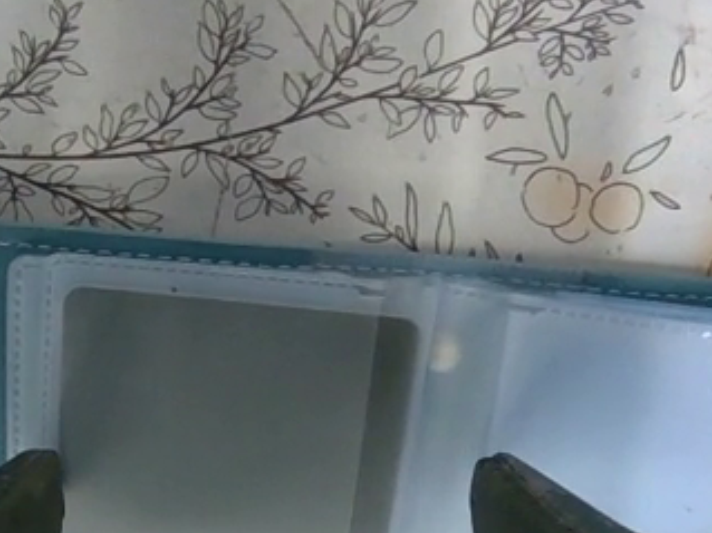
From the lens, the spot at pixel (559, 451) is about 15.7cm away.
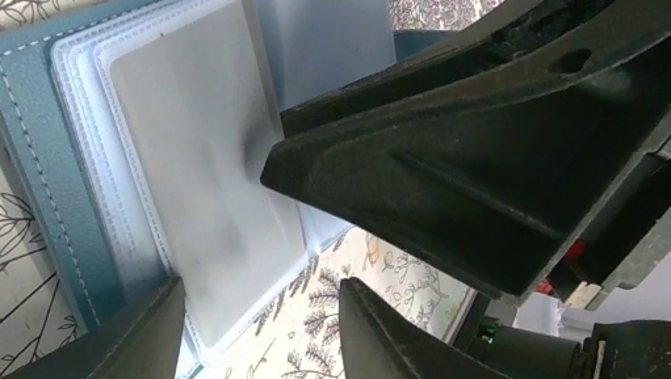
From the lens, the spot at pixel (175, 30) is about 12.9cm away.
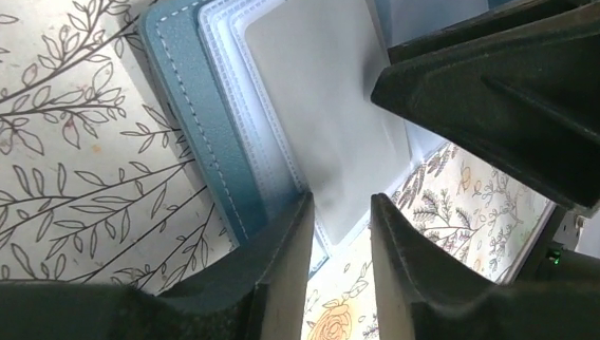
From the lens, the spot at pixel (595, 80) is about 12.5cm away.
